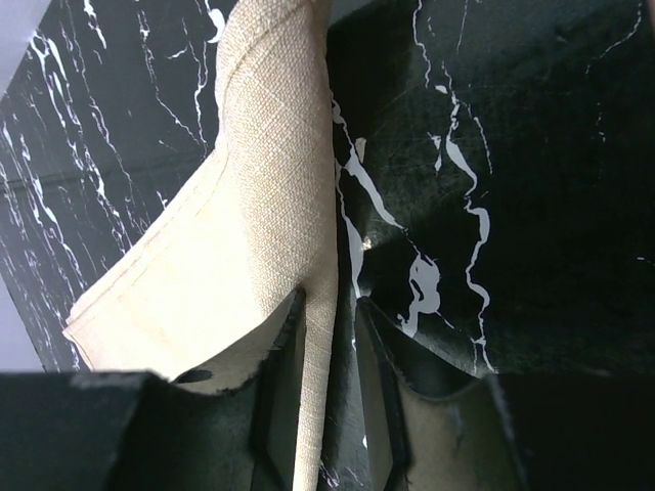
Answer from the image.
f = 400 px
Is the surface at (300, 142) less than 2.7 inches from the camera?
nope
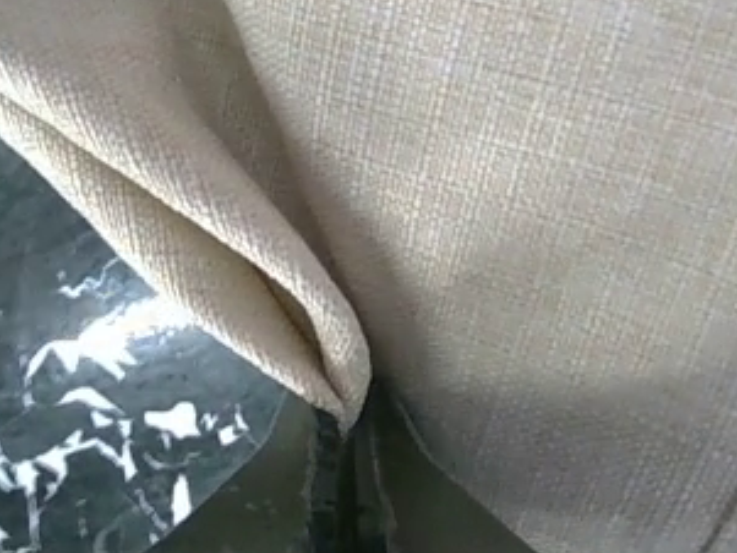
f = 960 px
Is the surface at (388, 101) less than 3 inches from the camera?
nope
